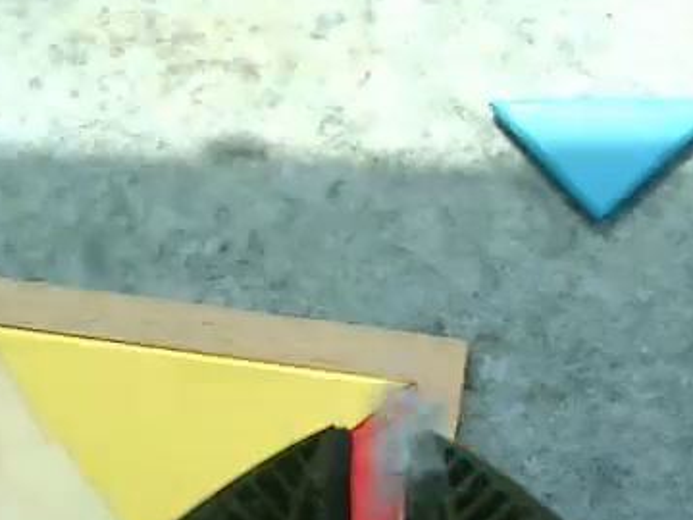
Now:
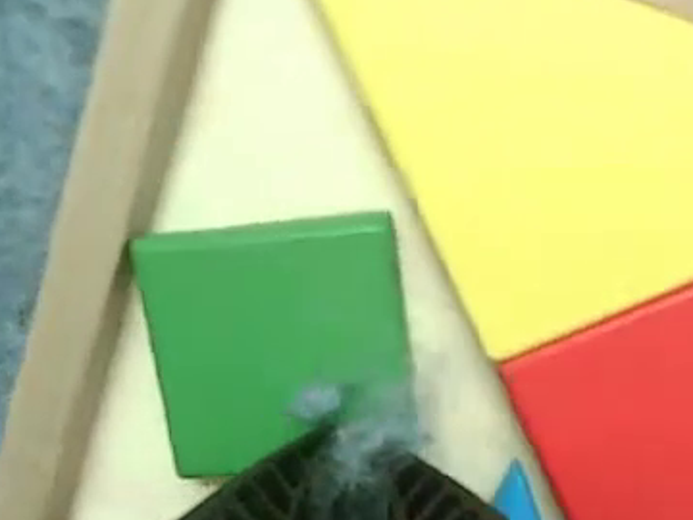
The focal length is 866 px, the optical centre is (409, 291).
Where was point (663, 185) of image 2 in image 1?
[238, 449]
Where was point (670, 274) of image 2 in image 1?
hidden
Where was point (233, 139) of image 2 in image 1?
[3, 472]
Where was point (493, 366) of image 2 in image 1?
out of view
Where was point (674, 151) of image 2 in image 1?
[239, 428]
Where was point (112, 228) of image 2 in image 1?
out of view
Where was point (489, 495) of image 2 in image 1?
out of view
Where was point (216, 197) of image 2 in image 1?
out of view
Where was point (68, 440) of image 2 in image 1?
out of view
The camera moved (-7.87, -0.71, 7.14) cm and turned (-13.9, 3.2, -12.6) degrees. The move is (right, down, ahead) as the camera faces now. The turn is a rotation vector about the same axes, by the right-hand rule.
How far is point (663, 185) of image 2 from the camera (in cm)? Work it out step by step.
Same point in image 1: (238, 449)
Lens distortion: small
Without the rotation = (238, 449) rotated by (13.9, -3.2, 12.6) degrees = (182, 193)
Parallax in x = 182 - 663 = -481 px
Pixels from centre = 182 - 409 = -227 px
Depth = (focal length × move right - pixels from centre × move ahead) / parallax = (866 × (-7.87) - (-227) × 7.14) / (-481) = (-6815.42 - (-1620.78)) / (-481) = -5194.64 / (-481) = 10.8 cm
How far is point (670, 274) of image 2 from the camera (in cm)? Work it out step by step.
Same point in image 1: hidden, so can't triangulate
Estimated depth ≈ 11.1 cm
